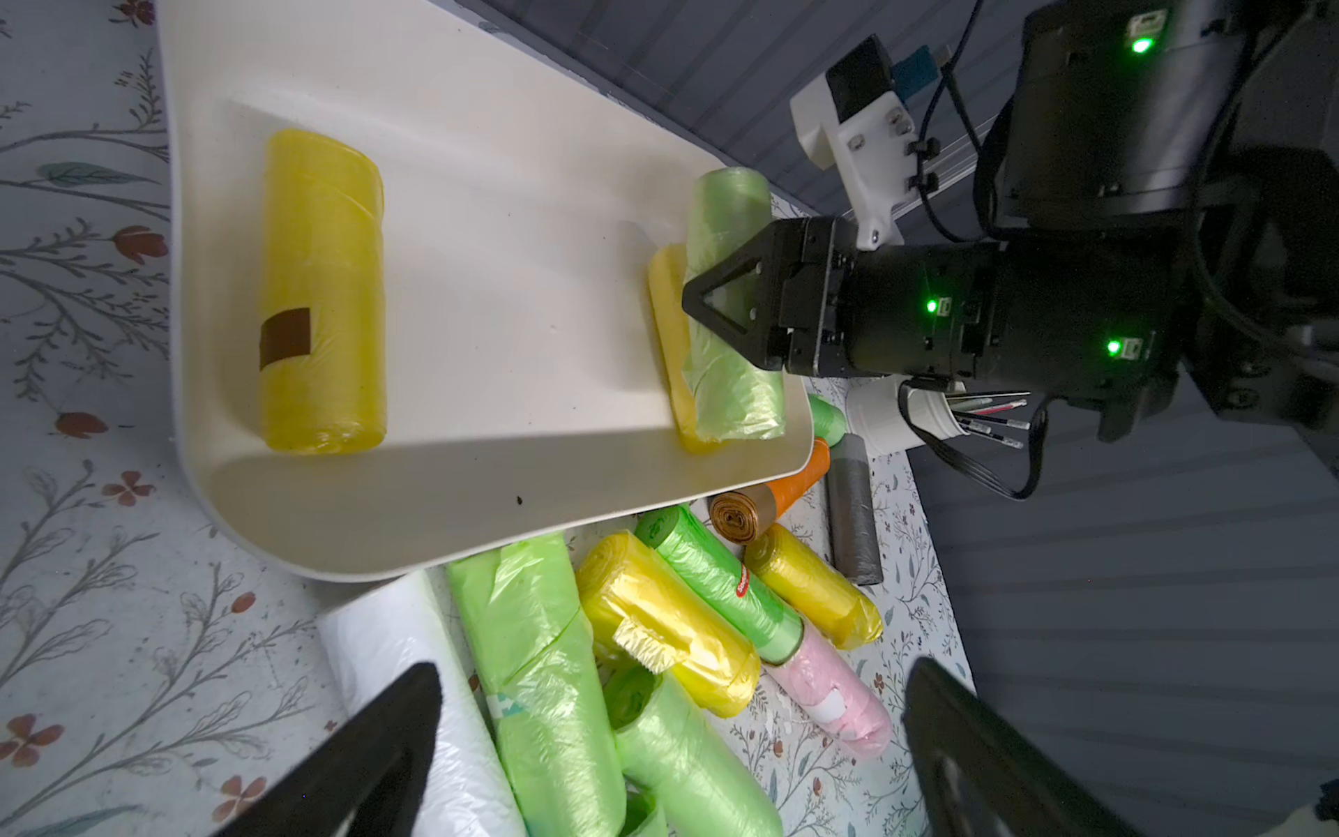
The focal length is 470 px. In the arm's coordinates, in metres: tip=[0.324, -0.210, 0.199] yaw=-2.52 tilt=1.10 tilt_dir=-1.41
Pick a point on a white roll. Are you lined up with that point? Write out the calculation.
White roll: pixel (388, 632)
Where the gripper would land, going straight down: (407, 672)
Error right in the image ≈ -0.022 m
Error up in the image ≈ 0.014 m
Image right, in the arm's axes = (cos(yaw), sin(yaw)) = (cos(-2.52), sin(-2.52)) = (-0.813, -0.582)
Image up, in the arm's axes = (-sin(yaw), cos(yaw)) = (0.582, -0.813)
Move = error right × image right + error up × image up = -0.022 × (-0.813, -0.582) + 0.014 × (0.582, -0.813) = (0.026, 0.001) m
Target = tip + move = (0.324, -0.210) + (0.026, 0.001) = (0.350, -0.209) m
Length of the move = √(0.026² + 0.001²) = 0.026 m
Lined up (within 0.02 m)? 0.026 ≥ 0.02, so no
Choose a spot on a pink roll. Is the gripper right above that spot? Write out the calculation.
Pink roll: pixel (816, 675)
Where the gripper would land, going straight down: (407, 672)
Error right in the image ≈ 0.269 m
Error up in the image ≈ -0.003 m
Image right, in the arm's axes = (cos(yaw), sin(yaw)) = (cos(-2.52), sin(-2.52)) = (-0.813, -0.582)
Image up, in the arm's axes = (-sin(yaw), cos(yaw)) = (0.582, -0.813)
Move = error right × image right + error up × image up = 0.269 × (-0.813, -0.582) + (-0.003) × (0.582, -0.813) = (-0.220, -0.154) m
Target = tip + move = (0.324, -0.210) + (-0.220, -0.154) = (0.104, -0.364) m
Length of the move = √((-0.220)² + (-0.154)²) = 0.269 m
Lined up (within 0.02 m)? 0.269 ≥ 0.02, so no
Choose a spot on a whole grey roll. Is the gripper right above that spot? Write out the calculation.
Whole grey roll: pixel (853, 533)
Where the gripper would land, going straight down: (407, 672)
Error right in the image ≈ 0.378 m
Error up in the image ≈ 0.114 m
Image right, in the arm's axes = (cos(yaw), sin(yaw)) = (cos(-2.52), sin(-2.52)) = (-0.813, -0.582)
Image up, in the arm's axes = (-sin(yaw), cos(yaw)) = (0.582, -0.813)
Move = error right × image right + error up × image up = 0.378 × (-0.813, -0.582) + 0.114 × (0.582, -0.813) = (-0.241, -0.313) m
Target = tip + move = (0.324, -0.210) + (-0.241, -0.313) = (0.083, -0.523) m
Length of the move = √((-0.241)² + (-0.313)²) = 0.395 m
Lined up (within 0.02 m)? 0.395 ≥ 0.02, so no
